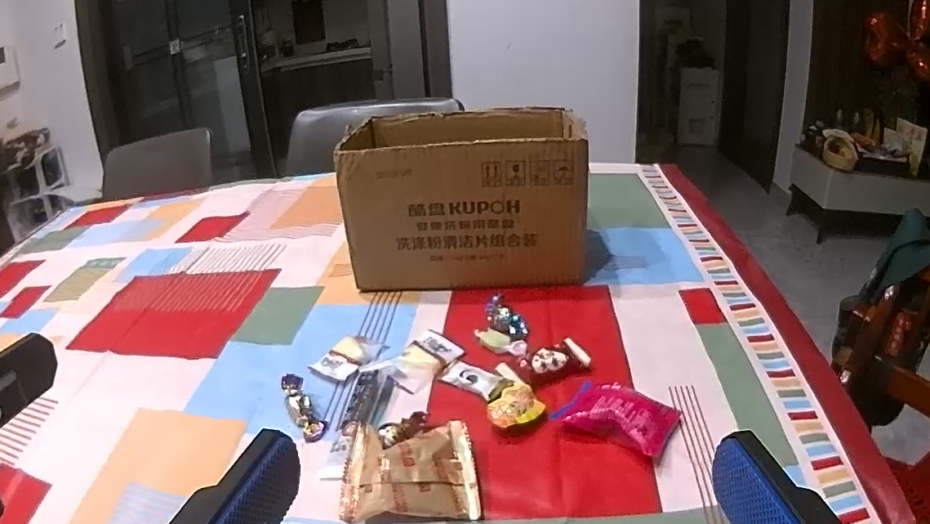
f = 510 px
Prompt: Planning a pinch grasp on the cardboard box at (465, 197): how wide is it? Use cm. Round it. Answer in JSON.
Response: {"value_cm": 23}

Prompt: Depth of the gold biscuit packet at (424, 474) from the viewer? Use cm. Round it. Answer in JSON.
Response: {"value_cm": 28}

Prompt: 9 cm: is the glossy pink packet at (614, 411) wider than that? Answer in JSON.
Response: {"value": false}

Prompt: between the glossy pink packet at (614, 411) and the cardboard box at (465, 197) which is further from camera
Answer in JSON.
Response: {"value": "cardboard box"}

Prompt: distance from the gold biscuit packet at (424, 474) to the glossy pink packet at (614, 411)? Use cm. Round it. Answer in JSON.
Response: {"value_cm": 13}

